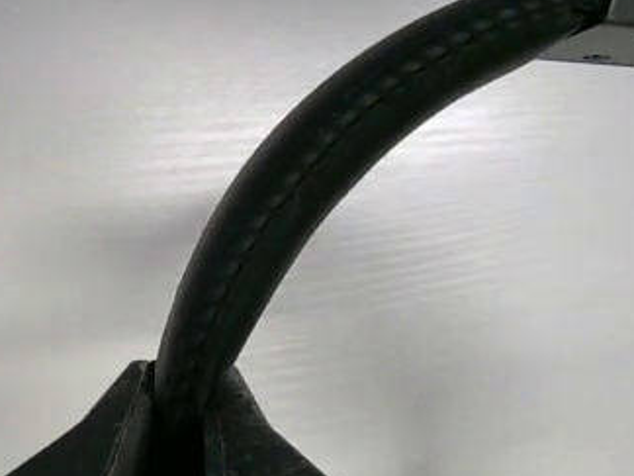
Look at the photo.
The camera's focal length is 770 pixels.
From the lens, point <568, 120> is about 32.6 centimeters away.
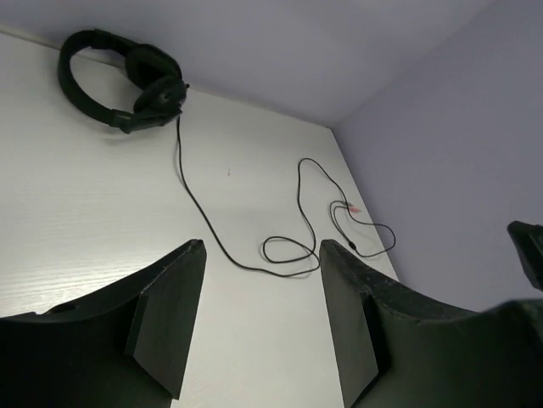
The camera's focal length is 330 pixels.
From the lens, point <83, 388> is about 6.3 centimeters away.
